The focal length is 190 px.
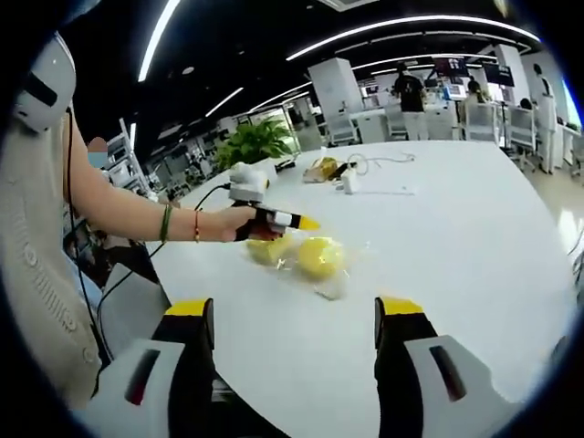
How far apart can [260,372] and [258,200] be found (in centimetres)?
29.4

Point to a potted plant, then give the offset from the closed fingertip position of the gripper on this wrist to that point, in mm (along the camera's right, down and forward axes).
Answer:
[255, 144], offset (-183, -383, 698)

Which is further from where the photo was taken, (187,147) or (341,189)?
(187,147)

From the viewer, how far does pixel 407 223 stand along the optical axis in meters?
0.369

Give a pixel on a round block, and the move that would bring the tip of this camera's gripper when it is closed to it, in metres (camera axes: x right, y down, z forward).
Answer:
[319,257], offset (0.035, 0.018, 0.202)

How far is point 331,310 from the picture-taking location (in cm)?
26.9

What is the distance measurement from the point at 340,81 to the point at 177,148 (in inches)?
197.58

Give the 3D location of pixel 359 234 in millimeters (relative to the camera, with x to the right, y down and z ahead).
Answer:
(145, 39, 402)

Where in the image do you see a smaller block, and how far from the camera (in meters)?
(266, 248), 0.407 meters

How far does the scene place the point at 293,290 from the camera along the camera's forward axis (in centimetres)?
33.3

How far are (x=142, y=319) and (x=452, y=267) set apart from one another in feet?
2.046

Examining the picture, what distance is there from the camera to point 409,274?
266 mm

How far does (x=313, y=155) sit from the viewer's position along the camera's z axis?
3.903 feet

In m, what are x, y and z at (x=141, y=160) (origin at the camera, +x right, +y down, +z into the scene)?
(-4.414, -1.635, 4.142)

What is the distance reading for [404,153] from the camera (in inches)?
28.24

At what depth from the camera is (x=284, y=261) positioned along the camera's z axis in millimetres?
412

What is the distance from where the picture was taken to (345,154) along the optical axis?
97.8 cm

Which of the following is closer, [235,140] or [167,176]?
[235,140]

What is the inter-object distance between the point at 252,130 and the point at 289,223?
64.0 centimetres

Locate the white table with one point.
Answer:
(474, 237)

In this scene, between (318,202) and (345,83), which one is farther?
(345,83)
